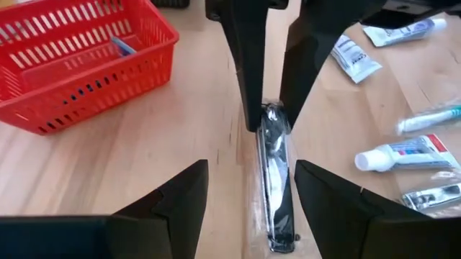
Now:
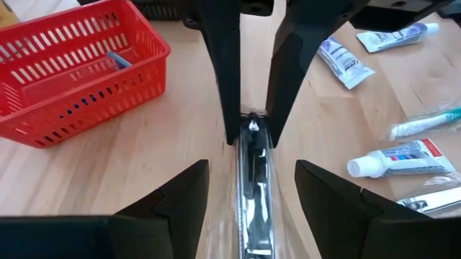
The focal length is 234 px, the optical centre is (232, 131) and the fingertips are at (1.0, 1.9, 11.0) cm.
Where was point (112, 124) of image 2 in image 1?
[116, 112]
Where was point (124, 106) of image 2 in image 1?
[129, 93]
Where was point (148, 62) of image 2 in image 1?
[155, 50]
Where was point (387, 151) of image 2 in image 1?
[394, 145]
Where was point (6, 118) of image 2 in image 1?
[6, 103]
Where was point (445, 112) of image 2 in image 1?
[451, 108]
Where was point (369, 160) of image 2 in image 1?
[377, 153]
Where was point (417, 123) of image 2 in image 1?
[423, 118]
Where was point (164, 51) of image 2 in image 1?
[172, 38]
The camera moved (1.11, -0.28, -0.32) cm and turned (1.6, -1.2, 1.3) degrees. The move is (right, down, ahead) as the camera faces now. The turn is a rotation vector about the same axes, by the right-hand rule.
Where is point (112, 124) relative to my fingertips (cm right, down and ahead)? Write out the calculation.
In image 1: (116, 112)
Lens distortion: small
Without the rotation = (116, 112) rotated by (-1.6, 1.2, -1.3) degrees = (122, 121)
Parallax in x = 122 - 112 = 10 px
Pixels from centre = 122 - 232 = -110 px
Depth = (focal length · move right - pixels from centre · move ahead) / parallax = (234 · 1.11 - (-110) · (-0.32)) / 10 = (259.74 - 35.2) / 10 = 224.54 / 10 = 22.5 cm
Right of the camera = (x - centre x) · depth / focal length = (112 - 232) · 22.5 / 234 = -11.5 cm
Down from the camera = (y - centre y) · depth / focal length = (124 - 131) · 22.5 / 234 = -0.7 cm
Offset = (right, down, depth) - fingertips = (-11.5, -0.7, 22.5) - (1.0, 1.9, 11.0) = (-12.5, -2.6, 11.5) cm
Is that point where the fingertips would close? no
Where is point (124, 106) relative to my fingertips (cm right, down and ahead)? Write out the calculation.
In image 1: (129, 93)
Lens distortion: small
Without the rotation = (129, 93) rotated by (-1.6, 1.2, -1.3) degrees = (134, 102)
Parallax in x = 134 - 124 = 10 px
Pixels from centre = 134 - 232 = -98 px
Depth = (focal length · move right - pixels from centre · move ahead) / parallax = (234 · 1.11 - (-98) · (-0.32)) / 10 = (259.74 - 31.36) / 10 = 228.38 / 10 = 22.8 cm
Right of the camera = (x - centre x) · depth / focal length = (124 - 232) · 22.8 / 234 = -10.5 cm
Down from the camera = (y - centre y) · depth / focal length = (106 - 131) · 22.8 / 234 = -2.4 cm
Offset = (right, down, depth) - fingertips = (-10.5, -2.4, 22.8) - (1.0, 1.9, 11.0) = (-11.5, -4.3, 11.8) cm
Is that point where the fingertips would close? no
